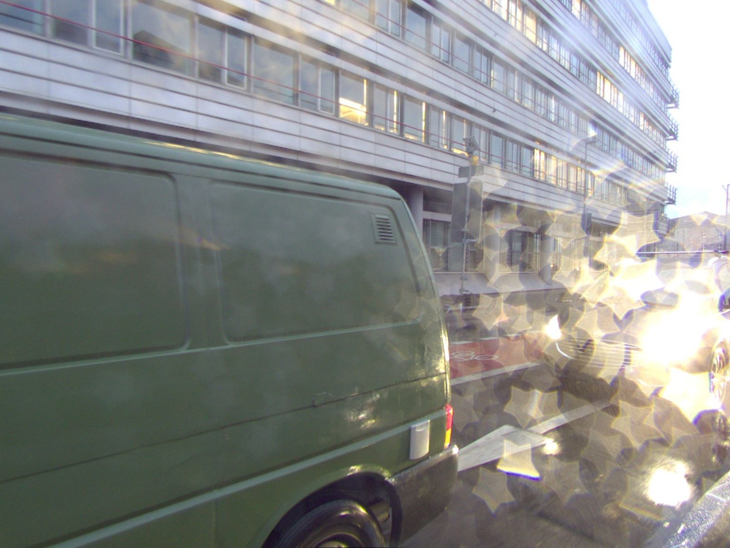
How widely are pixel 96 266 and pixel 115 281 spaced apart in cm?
14

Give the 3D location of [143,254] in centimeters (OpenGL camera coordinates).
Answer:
(-59, 5, -120)

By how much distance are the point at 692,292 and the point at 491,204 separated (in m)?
15.7

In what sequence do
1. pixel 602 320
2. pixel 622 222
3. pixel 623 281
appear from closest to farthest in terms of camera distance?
1. pixel 602 320
2. pixel 623 281
3. pixel 622 222

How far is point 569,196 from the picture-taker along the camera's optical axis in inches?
1023

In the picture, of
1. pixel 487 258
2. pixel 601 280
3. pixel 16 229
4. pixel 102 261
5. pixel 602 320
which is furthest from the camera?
pixel 487 258

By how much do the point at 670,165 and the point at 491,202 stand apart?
37616mm

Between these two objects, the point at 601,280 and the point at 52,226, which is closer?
the point at 52,226

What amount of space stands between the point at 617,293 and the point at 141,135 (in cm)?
751

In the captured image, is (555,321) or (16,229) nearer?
(16,229)

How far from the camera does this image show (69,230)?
1076mm

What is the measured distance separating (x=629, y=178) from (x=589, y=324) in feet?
115

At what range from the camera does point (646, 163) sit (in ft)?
122

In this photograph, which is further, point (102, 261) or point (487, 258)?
point (487, 258)

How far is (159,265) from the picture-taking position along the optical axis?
52.5 inches

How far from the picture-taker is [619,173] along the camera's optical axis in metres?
33.1

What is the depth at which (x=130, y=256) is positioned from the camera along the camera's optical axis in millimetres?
1182

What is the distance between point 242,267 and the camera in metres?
1.33

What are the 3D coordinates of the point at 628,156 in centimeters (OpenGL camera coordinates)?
(1995, 854, -3455)

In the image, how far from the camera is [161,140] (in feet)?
4.71

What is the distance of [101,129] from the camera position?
1.31m

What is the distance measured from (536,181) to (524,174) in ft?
4.10

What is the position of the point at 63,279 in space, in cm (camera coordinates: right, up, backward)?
(-70, -1, -104)
